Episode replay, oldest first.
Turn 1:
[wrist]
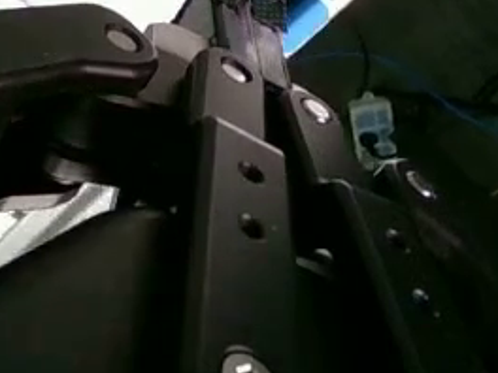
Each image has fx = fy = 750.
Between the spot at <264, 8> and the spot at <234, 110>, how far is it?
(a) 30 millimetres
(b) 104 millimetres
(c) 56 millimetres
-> c
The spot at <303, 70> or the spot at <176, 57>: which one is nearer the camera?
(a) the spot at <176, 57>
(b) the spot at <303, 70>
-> a
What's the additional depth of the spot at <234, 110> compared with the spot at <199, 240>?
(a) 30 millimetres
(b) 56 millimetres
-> a
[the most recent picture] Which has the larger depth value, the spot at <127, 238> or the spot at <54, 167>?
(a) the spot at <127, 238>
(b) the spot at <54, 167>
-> b
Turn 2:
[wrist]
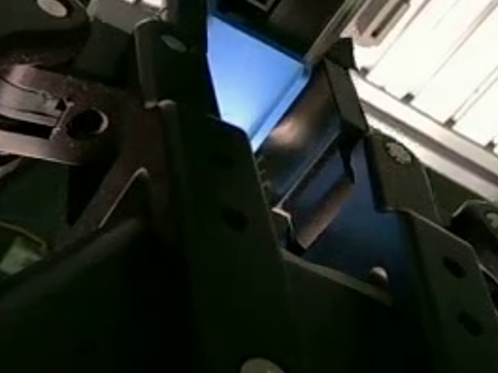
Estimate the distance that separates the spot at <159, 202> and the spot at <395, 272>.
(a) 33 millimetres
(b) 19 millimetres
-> a
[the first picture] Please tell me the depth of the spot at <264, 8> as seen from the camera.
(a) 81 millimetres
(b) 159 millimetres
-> b
